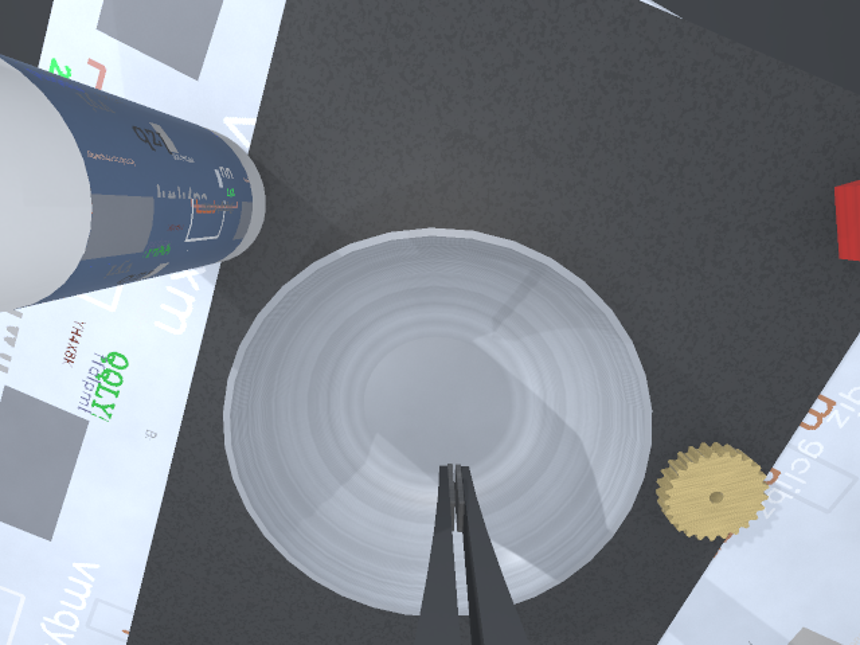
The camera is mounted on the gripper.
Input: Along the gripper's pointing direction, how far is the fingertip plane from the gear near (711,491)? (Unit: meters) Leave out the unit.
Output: 0.070
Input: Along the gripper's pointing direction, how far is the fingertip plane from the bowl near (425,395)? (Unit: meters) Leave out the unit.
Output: 0.080
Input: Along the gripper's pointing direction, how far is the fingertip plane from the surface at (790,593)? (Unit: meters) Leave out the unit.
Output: 0.078
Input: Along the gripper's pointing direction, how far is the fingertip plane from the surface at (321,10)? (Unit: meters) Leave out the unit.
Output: 0.089
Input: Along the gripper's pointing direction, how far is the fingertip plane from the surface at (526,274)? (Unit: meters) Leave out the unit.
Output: 0.056
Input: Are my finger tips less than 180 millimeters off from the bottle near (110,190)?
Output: Yes.
